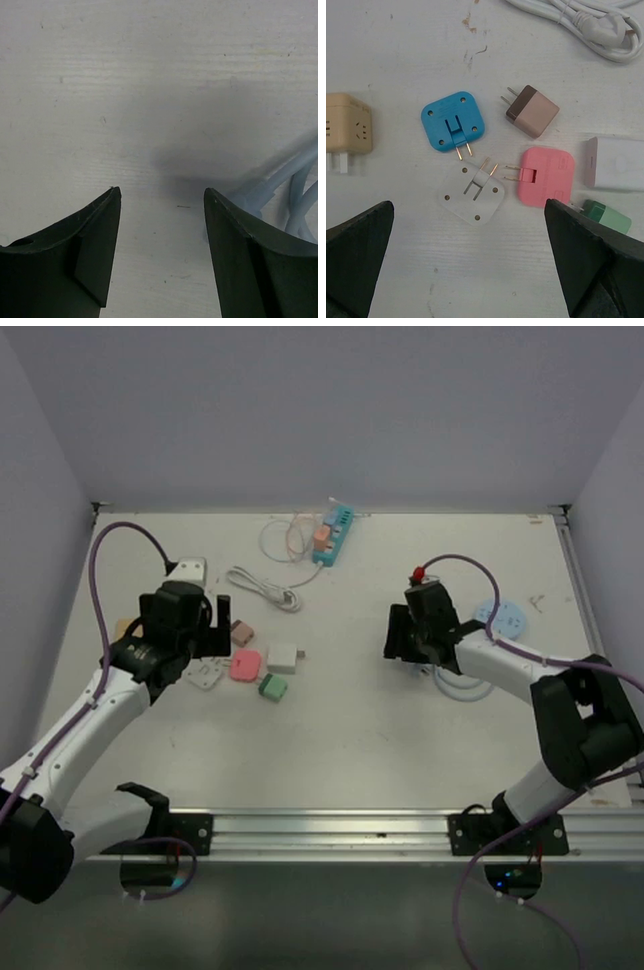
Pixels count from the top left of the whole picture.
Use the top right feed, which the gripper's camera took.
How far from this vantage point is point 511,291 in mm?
289

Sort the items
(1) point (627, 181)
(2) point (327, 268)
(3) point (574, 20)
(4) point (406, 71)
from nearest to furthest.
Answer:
1. (2) point (327, 268)
2. (1) point (627, 181)
3. (3) point (574, 20)
4. (4) point (406, 71)

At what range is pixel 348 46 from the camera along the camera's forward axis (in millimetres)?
315

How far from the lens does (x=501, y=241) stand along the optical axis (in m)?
0.292

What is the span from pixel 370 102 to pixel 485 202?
0.597 ft

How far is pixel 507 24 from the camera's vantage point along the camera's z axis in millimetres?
306

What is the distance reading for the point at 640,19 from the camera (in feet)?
0.979

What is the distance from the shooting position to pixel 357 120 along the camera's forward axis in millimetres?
272

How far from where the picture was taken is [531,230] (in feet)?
0.956

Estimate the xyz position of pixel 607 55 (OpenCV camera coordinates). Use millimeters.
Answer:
(136, -114, 285)

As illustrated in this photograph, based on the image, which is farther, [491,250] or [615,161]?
[491,250]

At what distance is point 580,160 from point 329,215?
302mm

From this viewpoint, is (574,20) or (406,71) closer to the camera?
(574,20)

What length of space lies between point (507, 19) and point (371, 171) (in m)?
0.243

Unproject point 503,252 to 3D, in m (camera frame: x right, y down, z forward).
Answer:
(0.021, 0.106, 0.292)

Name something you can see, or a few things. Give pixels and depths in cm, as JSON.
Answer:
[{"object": "white adapter", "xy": [466, 198], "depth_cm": 28.1}, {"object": "blue adapter", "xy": [451, 122], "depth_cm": 28.7}]

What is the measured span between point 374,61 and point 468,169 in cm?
17.7

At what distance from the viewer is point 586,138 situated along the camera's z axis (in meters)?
0.294
